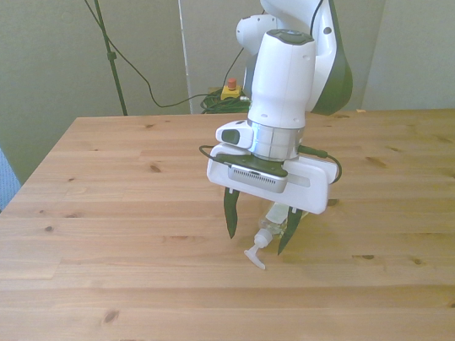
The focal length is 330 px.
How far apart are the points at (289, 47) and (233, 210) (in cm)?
28.3
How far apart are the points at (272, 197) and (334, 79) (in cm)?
21.1
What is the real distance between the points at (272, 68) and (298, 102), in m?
0.060
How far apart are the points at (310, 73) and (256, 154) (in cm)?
14.2
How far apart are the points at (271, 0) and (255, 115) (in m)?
0.287
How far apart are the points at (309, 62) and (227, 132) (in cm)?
15.8
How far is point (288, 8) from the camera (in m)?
0.636
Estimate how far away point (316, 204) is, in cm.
49.1
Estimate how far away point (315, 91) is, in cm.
53.1
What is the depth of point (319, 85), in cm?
52.9
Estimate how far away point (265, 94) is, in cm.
46.2
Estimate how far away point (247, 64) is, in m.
0.529
